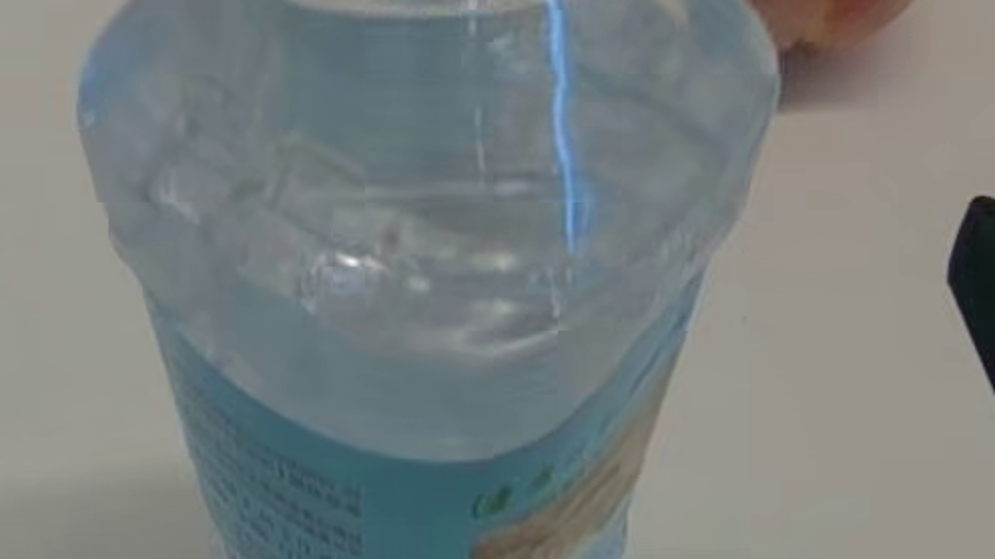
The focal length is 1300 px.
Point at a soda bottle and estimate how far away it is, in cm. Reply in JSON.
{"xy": [426, 241], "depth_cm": 11.4}
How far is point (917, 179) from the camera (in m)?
0.281
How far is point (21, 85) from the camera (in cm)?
29.8
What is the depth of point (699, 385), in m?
0.251
